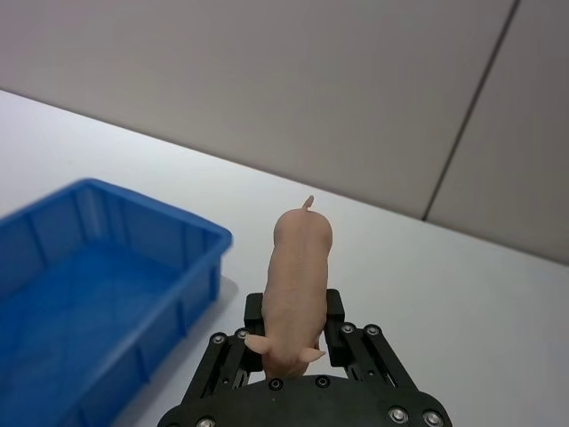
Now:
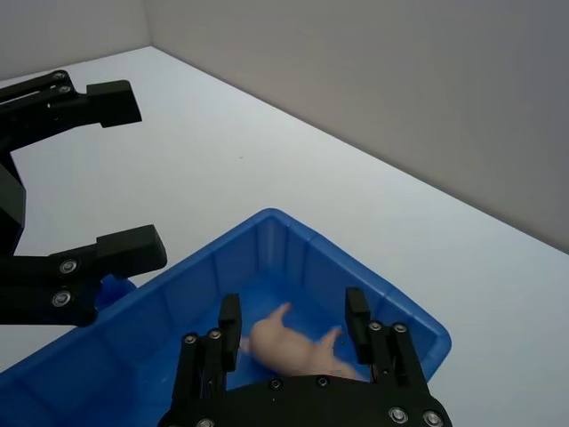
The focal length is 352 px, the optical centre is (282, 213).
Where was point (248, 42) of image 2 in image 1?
[67, 67]
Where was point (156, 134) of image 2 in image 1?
out of view
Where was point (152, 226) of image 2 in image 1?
moved
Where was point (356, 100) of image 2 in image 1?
[172, 106]
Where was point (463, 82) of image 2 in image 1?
[244, 79]
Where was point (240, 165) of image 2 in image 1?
[69, 170]
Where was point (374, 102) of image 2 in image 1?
[187, 106]
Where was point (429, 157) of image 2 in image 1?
[238, 144]
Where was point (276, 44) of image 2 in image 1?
[94, 67]
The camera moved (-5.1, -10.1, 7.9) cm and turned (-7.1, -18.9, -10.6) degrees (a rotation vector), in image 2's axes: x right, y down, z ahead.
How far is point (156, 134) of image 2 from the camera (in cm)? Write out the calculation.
Same point in image 1: out of view, so can't triangulate
Depth ≈ 51.9 cm
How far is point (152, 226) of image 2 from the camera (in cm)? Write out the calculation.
Same point in image 1: it moved, so can't triangulate
Depth ≈ 12.0 cm
